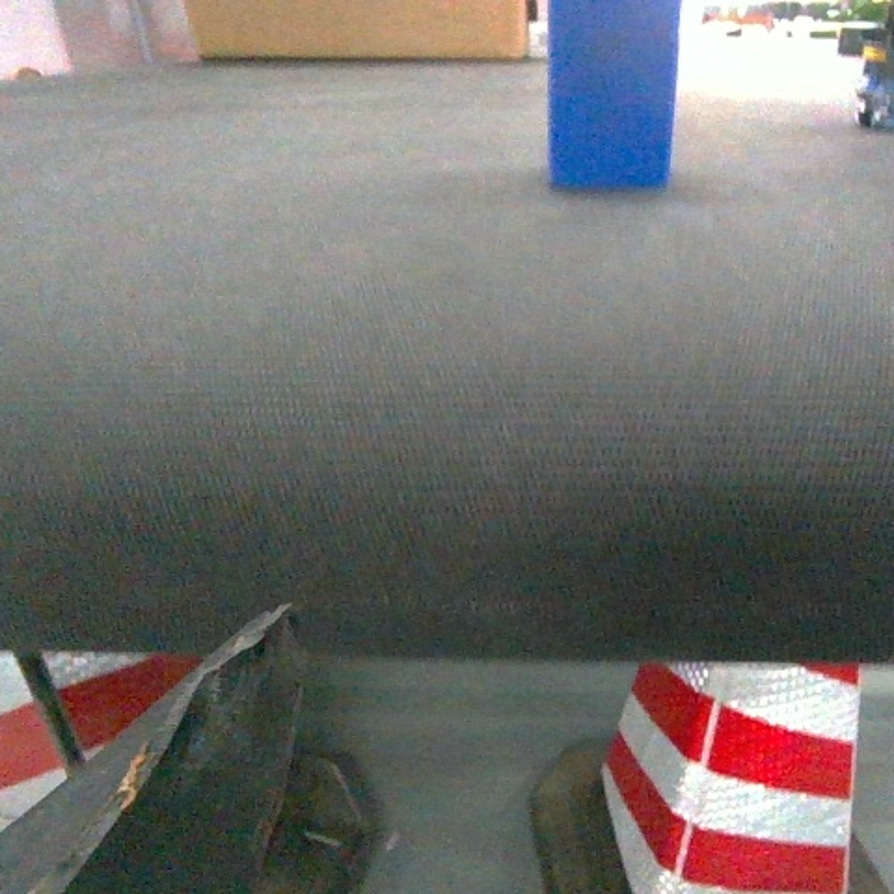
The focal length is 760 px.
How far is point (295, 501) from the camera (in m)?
0.16
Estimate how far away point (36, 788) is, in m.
0.63
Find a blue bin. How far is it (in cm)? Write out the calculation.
Pixel: (611, 47)
Edges: (550, 94), (675, 94)
Span in pixels = 675 - 550 = 125 px
True span ≈ 4.4 cm
Depth = focal length * true span / span in pixels = 760 * 4.4 / 125 = 26.8 cm
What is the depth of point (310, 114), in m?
0.48
